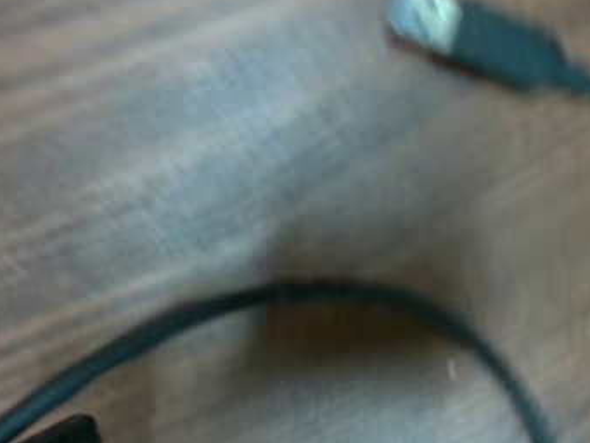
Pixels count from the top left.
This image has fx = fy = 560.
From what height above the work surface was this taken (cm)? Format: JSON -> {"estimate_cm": 12.9}
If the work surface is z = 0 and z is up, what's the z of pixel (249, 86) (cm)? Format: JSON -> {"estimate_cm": 0.0}
